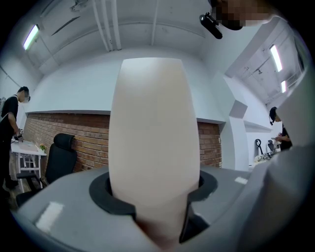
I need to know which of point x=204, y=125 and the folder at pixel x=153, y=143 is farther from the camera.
Point x=204, y=125.
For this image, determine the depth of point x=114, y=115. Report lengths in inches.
2.4 inches.
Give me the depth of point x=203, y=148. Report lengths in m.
0.739 metres.
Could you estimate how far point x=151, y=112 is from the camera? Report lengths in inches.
2.4 inches.
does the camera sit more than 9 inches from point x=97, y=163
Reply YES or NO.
YES.
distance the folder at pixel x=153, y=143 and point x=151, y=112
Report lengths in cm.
2.6 centimetres.
